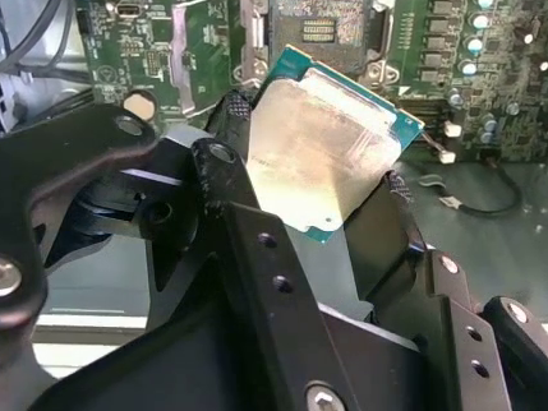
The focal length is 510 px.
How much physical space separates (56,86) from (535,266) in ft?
1.04

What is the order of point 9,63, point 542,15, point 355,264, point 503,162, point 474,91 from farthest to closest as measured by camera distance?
point 503,162 > point 474,91 > point 542,15 > point 9,63 > point 355,264

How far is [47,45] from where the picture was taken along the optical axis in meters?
0.32

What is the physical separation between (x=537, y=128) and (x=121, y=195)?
0.31 m

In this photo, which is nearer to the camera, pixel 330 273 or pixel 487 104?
pixel 330 273

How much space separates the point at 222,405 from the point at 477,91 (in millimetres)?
302

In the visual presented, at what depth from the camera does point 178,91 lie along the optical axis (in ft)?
1.03

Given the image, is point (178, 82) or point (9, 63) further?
point (178, 82)

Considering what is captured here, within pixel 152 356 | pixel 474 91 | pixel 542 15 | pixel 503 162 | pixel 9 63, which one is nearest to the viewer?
pixel 152 356

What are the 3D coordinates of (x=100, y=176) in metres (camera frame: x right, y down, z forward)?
(-0.032, -0.005, 0.093)

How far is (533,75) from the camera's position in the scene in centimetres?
30.9

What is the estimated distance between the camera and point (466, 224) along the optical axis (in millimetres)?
305

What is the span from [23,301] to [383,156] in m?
0.10

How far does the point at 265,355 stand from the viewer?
66mm

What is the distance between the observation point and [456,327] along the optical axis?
92 millimetres

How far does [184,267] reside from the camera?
0.10 meters

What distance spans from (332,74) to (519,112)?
241mm

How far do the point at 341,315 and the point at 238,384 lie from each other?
0.03m

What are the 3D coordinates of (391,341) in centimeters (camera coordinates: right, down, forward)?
(2.1, 2.4, 9.0)

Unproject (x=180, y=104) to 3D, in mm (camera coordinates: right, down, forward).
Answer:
(-60, -66, 327)

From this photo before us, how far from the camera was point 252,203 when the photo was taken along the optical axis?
99mm

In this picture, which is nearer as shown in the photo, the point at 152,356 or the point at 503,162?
the point at 152,356

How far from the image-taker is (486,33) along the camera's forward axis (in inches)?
11.60
